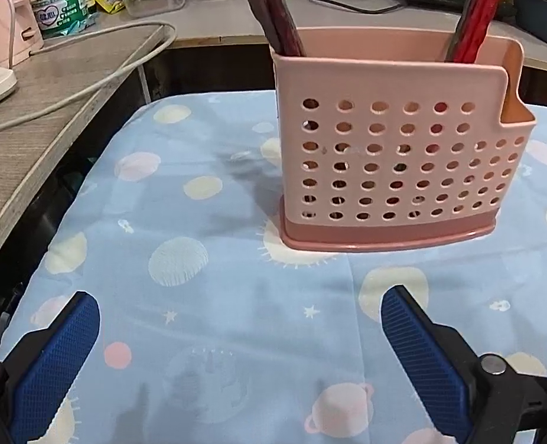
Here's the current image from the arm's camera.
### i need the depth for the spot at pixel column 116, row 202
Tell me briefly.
Close to 31.0 cm.

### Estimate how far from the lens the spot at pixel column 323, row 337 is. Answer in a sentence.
The spot at pixel column 323, row 337 sits about 22.3 cm away.

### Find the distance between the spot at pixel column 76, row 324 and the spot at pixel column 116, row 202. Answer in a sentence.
It comes to 24.0 cm.

